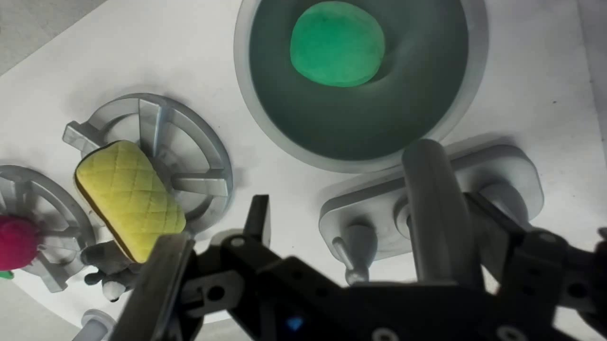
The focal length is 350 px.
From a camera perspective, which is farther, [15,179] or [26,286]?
[26,286]

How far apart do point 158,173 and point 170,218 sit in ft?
0.14

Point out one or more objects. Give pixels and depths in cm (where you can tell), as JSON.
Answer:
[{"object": "sink", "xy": [350, 127], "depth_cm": 27.3}, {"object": "spout", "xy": [436, 208]}]

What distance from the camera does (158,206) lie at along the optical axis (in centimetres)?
25.1

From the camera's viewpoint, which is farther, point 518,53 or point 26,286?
point 26,286

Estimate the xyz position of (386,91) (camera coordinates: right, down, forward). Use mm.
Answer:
(62, -61, 263)

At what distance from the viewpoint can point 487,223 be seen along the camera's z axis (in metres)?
0.14

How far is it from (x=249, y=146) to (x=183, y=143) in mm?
53

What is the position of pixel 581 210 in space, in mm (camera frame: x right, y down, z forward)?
(206, 29, 260)

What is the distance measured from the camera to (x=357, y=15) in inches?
9.53

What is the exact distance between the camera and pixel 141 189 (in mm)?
246

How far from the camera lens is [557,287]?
8.7 cm

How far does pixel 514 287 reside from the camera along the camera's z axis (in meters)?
0.09

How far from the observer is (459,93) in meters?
0.24

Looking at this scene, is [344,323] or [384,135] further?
[384,135]

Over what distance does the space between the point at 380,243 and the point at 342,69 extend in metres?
0.14

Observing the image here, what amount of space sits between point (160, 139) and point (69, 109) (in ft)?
0.30

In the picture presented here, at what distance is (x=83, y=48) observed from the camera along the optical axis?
0.27 metres
